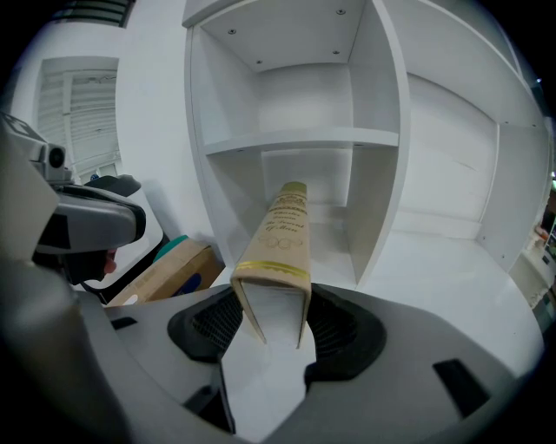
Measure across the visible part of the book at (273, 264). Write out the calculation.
Physical span ~ 4.3 cm
Edges: (237, 264), (309, 264)
Span in pixels = 309 - 237 = 72 px
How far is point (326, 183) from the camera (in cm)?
36.2
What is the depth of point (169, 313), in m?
0.043
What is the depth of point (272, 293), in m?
0.066
